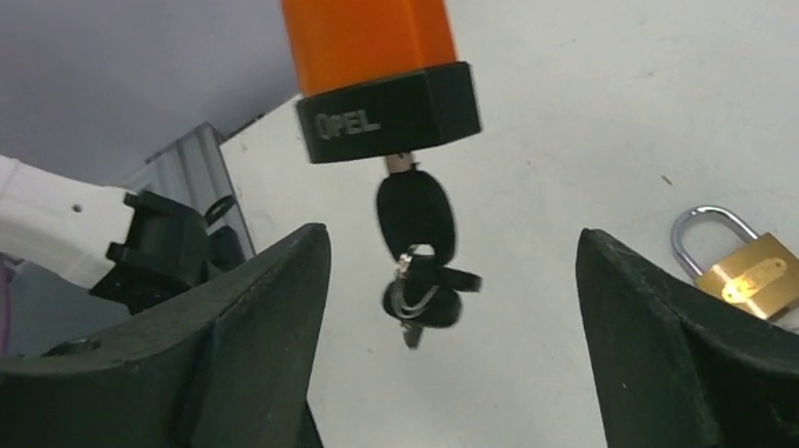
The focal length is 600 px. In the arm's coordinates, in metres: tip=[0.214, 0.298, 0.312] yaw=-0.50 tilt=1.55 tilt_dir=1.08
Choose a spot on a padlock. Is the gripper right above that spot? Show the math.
Padlock: pixel (758, 279)
Going straight down, the gripper lands at: (451, 240)
Error right in the picture ≈ 0.113 m
Error up in the picture ≈ 0.118 m (measured in the arm's xy plane; from this camera angle, the point appears below the landing spot)
Picture right, in the arm's axes = (cos(yaw), sin(yaw)) = (cos(-0.50), sin(-0.50)) = (0.878, -0.479)
Picture up, in the arm's axes = (-sin(yaw), cos(yaw)) = (0.479, 0.878)
Move = error right × picture right + error up × picture up = 0.113 × (0.878, -0.479) + 0.118 × (0.479, 0.878) = (0.156, 0.049) m
New position = tip + move = (0.214, 0.298) + (0.156, 0.049) = (0.370, 0.347) m
Length of the move = √(0.156² + 0.049²) = 0.164 m
Lined up (within 0.02 m)? 0.164 ≥ 0.02, so no
